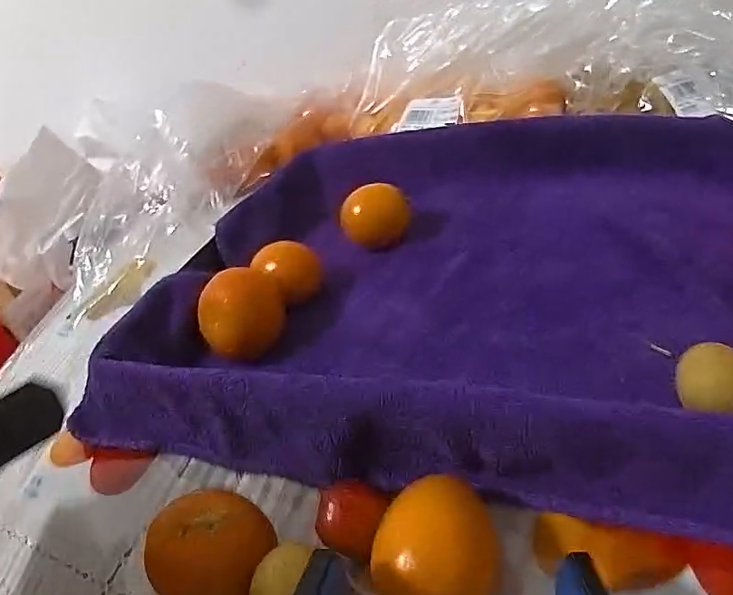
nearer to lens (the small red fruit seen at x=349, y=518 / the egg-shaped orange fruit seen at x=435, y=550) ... The egg-shaped orange fruit
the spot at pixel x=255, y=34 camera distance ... 20.8 inches
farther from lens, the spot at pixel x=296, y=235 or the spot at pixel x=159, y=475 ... The spot at pixel x=296, y=235
